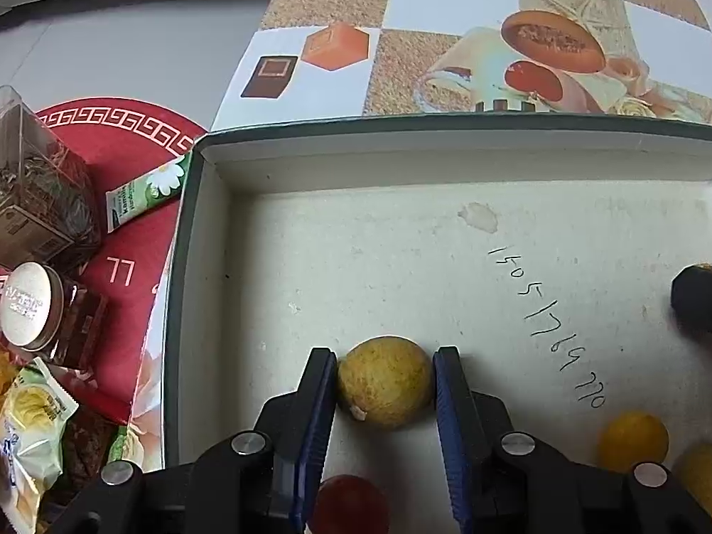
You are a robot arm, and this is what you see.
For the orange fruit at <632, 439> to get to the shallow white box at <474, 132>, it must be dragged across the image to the left.
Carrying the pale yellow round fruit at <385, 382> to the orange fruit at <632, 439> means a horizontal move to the right in the frame.
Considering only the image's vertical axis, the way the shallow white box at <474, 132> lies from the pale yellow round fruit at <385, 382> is up.
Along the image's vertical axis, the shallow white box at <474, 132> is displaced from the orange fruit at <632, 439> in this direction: up.
